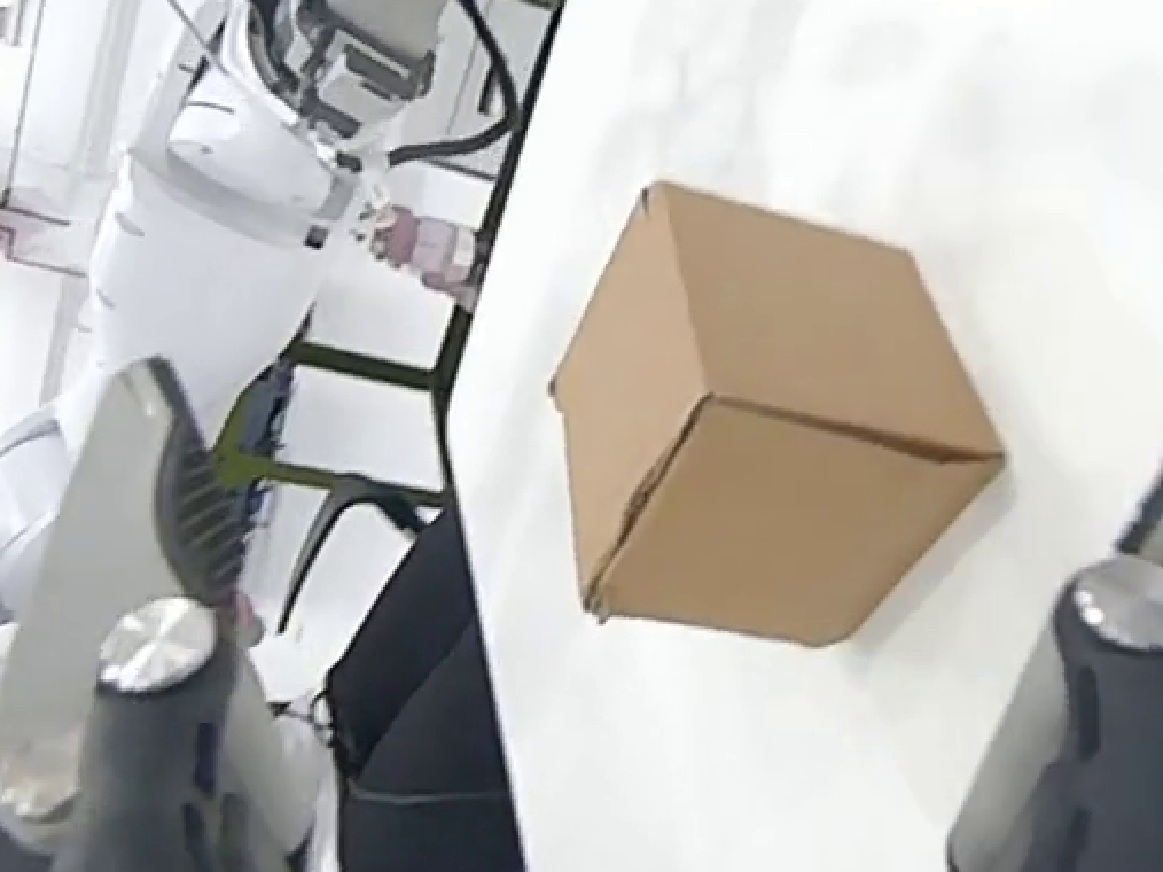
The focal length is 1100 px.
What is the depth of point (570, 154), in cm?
66.7
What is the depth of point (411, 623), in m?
0.951
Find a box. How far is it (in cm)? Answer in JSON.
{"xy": [776, 421], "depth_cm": 24.8}
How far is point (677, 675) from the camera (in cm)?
40.3
